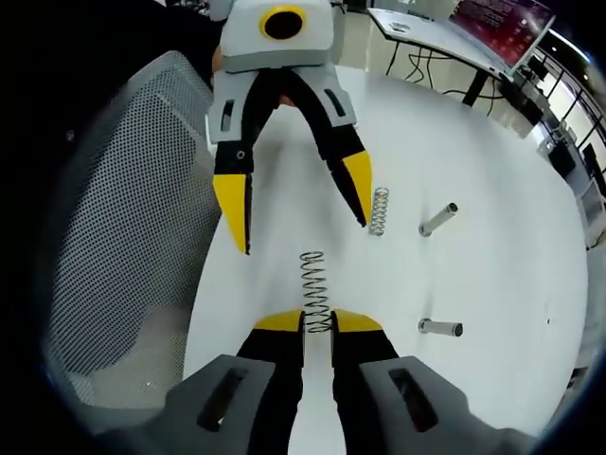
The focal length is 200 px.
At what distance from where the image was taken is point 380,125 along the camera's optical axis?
0.866ft

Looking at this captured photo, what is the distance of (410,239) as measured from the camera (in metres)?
0.197

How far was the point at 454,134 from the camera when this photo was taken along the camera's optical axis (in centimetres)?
26.9

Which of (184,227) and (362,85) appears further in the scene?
(362,85)

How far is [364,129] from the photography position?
259 mm

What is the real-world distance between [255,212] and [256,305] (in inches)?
3.82

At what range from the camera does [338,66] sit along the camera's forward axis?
1.132 feet

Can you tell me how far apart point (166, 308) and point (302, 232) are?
0.187 metres

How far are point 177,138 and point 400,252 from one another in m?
0.272

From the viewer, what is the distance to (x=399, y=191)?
22.0 cm

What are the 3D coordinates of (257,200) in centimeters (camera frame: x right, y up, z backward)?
(-6.0, 2.4, -21.6)

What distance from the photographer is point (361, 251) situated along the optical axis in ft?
0.633

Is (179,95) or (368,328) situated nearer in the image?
(368,328)

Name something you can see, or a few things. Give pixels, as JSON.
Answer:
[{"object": "spring", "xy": [313, 279]}]

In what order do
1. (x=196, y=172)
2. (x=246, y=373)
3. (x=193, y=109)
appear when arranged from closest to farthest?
(x=246, y=373) < (x=193, y=109) < (x=196, y=172)

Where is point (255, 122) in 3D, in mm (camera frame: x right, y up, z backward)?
(-39, 69, -123)

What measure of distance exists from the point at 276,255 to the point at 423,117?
33.5cm

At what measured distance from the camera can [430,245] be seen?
0.194 meters
